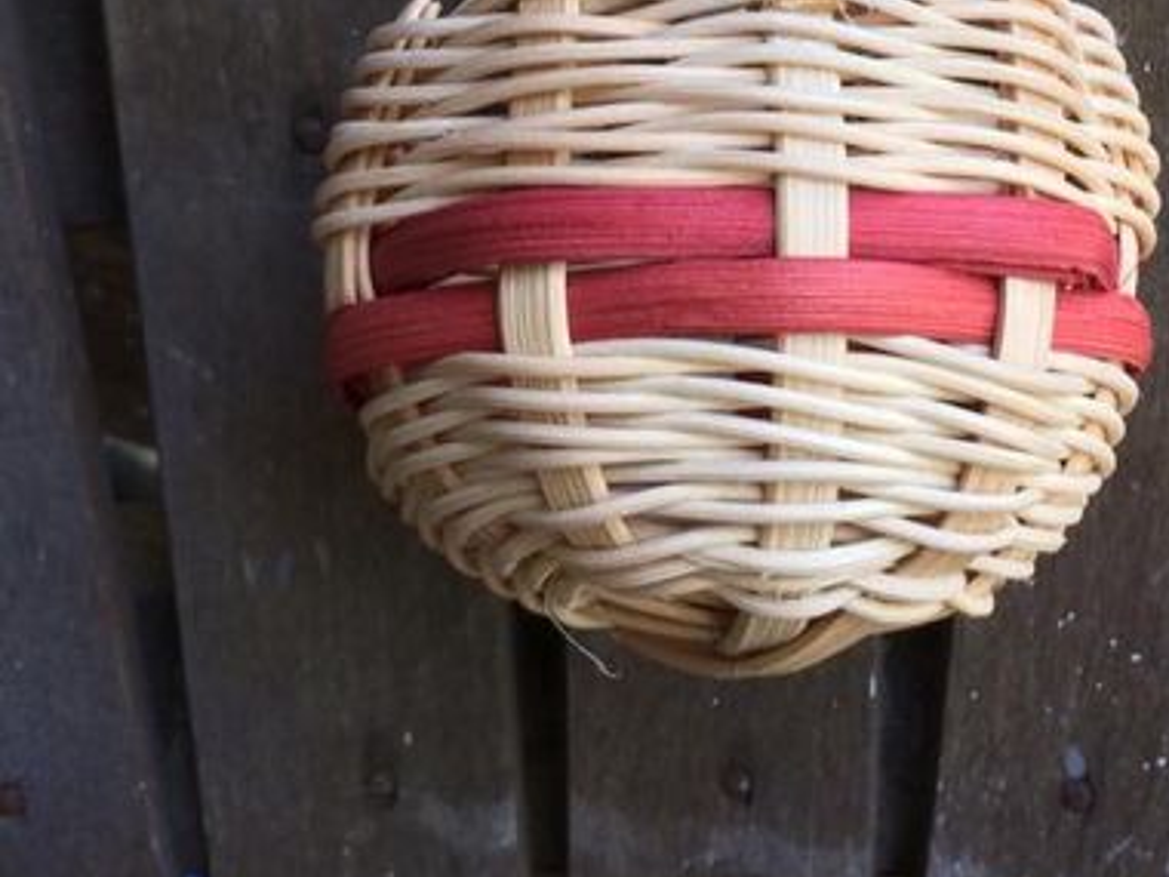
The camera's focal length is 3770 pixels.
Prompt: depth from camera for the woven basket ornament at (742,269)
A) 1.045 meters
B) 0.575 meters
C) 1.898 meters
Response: B)

